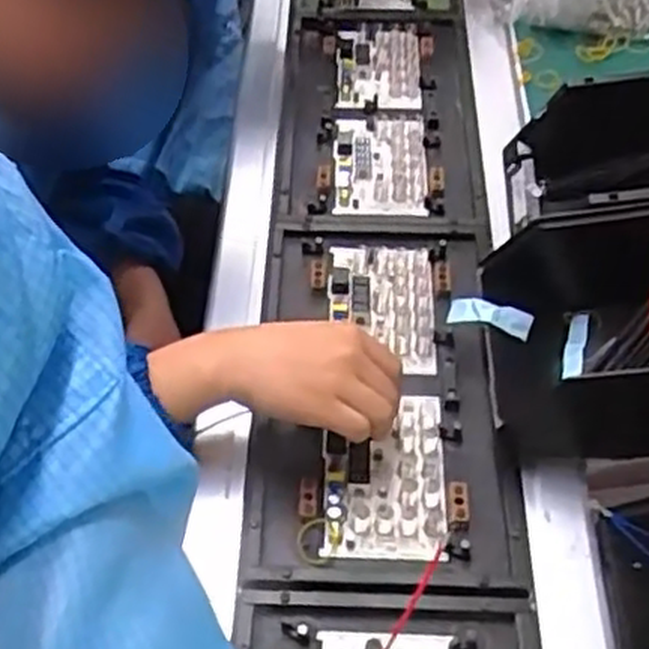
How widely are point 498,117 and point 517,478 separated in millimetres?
430

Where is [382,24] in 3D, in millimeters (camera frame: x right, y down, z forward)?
(65, -336, 962)

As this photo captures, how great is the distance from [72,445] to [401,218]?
1.803 ft

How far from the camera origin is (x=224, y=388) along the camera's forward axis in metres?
0.594

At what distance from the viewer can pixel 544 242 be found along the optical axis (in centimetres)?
68.1

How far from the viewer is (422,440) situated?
0.660 metres

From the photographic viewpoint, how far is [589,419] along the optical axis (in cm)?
60.2

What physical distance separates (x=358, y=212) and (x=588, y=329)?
23.8 centimetres

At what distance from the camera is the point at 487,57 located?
38.34 inches

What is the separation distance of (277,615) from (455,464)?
0.174 metres

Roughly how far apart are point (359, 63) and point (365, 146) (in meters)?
0.137

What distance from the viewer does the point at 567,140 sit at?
79.2cm

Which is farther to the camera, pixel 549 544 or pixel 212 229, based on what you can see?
pixel 212 229

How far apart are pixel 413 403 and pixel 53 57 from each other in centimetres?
38.0

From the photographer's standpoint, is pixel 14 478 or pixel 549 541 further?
pixel 549 541

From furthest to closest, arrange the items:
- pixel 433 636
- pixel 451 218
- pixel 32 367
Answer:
pixel 451 218, pixel 433 636, pixel 32 367

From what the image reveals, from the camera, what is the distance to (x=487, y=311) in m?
0.679

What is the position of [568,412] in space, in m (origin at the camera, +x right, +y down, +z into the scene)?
(0.168, 0.060, 0.597)

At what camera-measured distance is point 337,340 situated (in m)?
0.599

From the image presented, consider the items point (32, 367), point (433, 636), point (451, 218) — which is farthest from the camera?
point (451, 218)

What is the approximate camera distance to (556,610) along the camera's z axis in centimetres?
57.7

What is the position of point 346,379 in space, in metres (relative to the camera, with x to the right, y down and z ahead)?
(0.015, 0.037, 0.586)

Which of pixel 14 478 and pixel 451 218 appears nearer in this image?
pixel 14 478
